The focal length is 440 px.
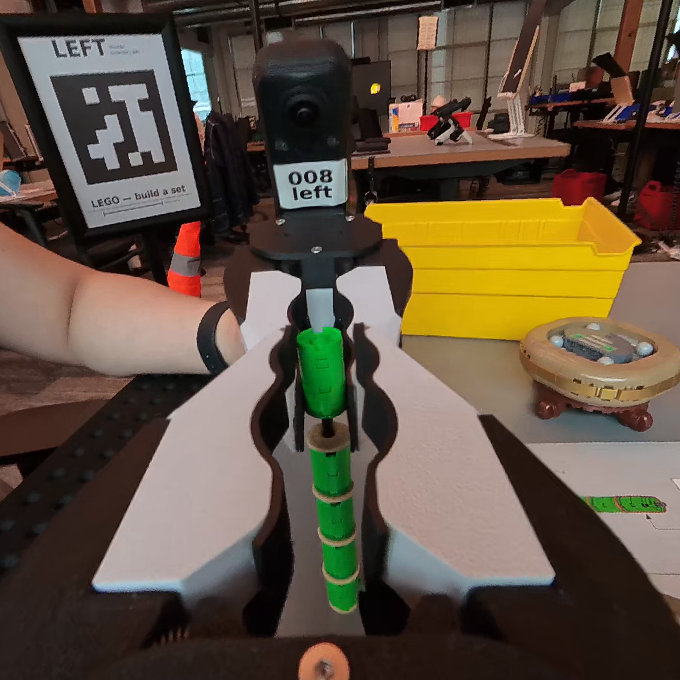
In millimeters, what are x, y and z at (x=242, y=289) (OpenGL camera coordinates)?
(-46, 23, -208)

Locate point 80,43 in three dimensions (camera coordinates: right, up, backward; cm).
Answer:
(-38.0, 42.9, -66.3)

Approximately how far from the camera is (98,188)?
0.74 m

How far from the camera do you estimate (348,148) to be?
232 mm

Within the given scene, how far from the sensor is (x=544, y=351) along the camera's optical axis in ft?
1.05

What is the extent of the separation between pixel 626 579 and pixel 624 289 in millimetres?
582

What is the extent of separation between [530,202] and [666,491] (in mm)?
403

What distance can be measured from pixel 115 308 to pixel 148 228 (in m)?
0.49

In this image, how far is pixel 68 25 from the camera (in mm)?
648

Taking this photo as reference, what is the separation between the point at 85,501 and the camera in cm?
7.3

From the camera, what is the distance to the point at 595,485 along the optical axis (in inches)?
10.54

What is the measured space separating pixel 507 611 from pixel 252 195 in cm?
391.7

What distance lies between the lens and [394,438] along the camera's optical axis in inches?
3.51

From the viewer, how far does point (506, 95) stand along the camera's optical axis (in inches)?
74.89

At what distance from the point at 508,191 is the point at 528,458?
5.18m

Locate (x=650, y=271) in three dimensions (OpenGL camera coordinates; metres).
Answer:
(0.413, 0.088, -0.600)

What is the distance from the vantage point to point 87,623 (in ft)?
0.18
